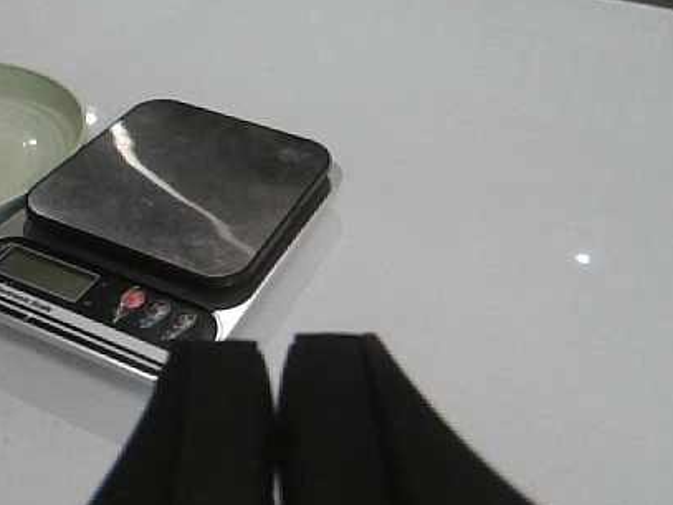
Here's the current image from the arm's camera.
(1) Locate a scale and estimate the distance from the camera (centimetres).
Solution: column 181, row 187, 44.8 cm
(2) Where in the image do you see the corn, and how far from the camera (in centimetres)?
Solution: I can't find the corn in this picture.
